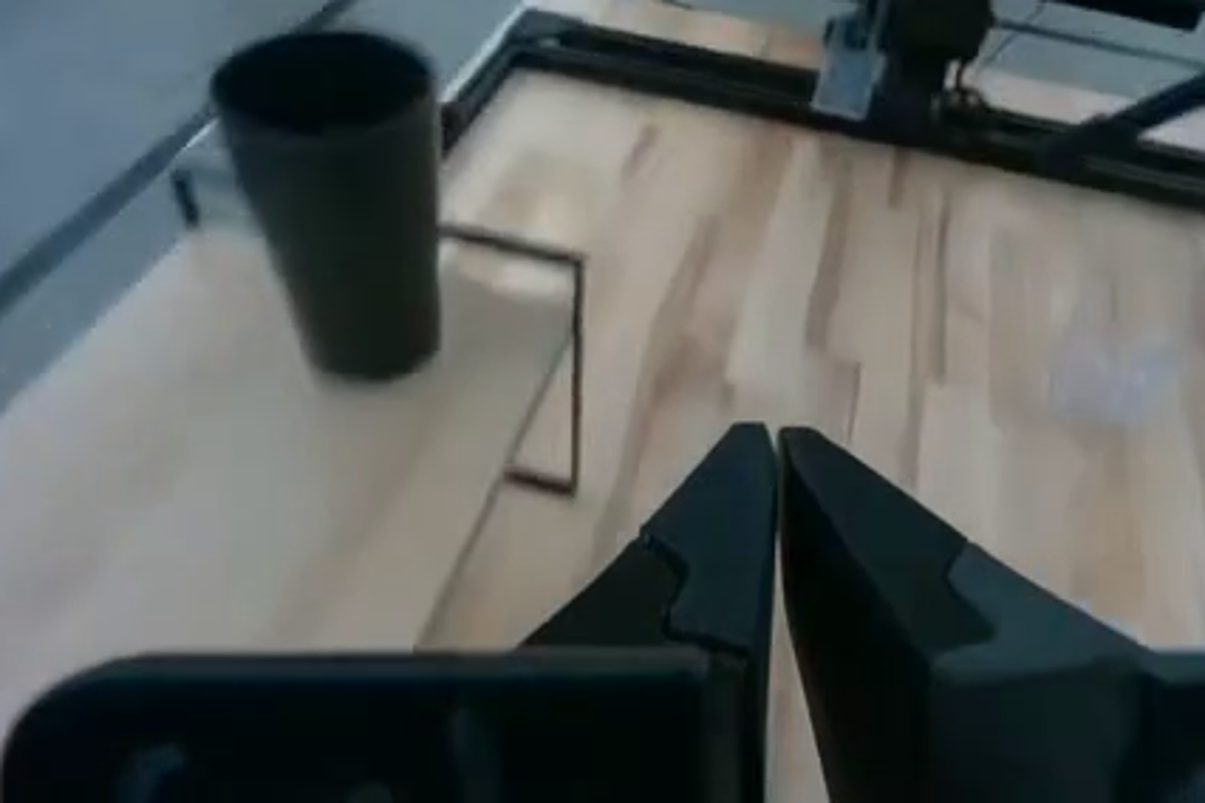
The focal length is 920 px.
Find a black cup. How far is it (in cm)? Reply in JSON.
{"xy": [323, 94], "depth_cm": 31.1}
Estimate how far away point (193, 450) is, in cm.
31.4
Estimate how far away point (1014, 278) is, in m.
0.62
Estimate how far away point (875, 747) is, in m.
0.07
